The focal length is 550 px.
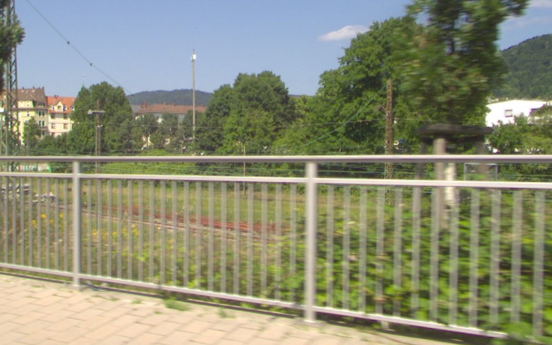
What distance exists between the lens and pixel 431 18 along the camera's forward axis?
5.50 m

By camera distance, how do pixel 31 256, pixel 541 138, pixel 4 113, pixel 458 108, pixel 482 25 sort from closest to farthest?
pixel 482 25
pixel 458 108
pixel 31 256
pixel 4 113
pixel 541 138

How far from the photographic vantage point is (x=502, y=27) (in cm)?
553

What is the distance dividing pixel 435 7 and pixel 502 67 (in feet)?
2.63

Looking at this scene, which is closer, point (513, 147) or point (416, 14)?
point (416, 14)

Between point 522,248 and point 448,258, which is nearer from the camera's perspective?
point 522,248

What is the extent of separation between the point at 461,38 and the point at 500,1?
1.68ft

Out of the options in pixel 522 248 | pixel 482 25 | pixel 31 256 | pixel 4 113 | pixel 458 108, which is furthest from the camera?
pixel 4 113

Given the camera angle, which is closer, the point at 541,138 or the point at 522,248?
the point at 522,248

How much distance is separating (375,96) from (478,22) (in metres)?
78.0

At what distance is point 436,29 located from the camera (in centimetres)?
542

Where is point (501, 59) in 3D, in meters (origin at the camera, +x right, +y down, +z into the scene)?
(1.96, -0.97, 5.30)

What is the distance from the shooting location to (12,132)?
2534cm

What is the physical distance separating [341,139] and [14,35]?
75.9 metres

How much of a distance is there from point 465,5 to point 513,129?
75879 millimetres

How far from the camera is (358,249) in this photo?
516 cm

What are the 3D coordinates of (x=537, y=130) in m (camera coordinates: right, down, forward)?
(32.48, -5.24, 77.23)

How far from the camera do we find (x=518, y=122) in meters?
76.0

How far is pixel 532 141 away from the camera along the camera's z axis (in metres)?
73.7

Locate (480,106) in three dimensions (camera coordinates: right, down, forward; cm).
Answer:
(192, -62, 573)

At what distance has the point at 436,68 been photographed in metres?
5.37

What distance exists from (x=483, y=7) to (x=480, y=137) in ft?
3.93

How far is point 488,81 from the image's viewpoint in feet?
17.6
